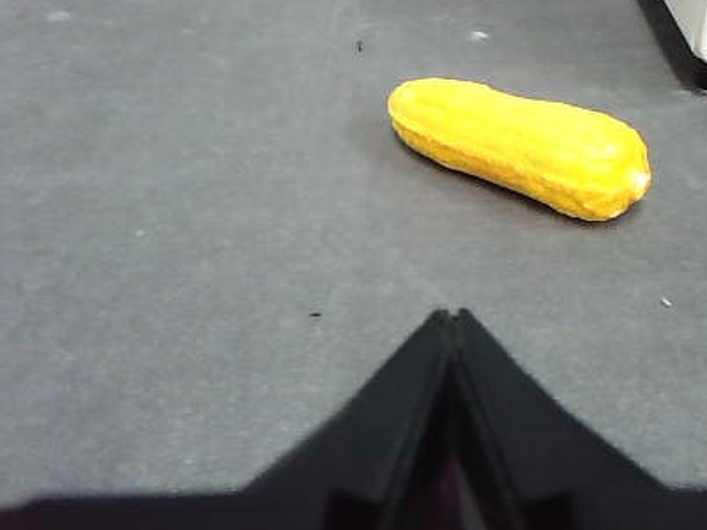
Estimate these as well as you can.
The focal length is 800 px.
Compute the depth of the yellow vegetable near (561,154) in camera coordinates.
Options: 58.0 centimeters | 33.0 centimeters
33.0 centimeters
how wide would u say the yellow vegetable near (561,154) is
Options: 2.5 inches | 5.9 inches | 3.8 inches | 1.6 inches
1.6 inches
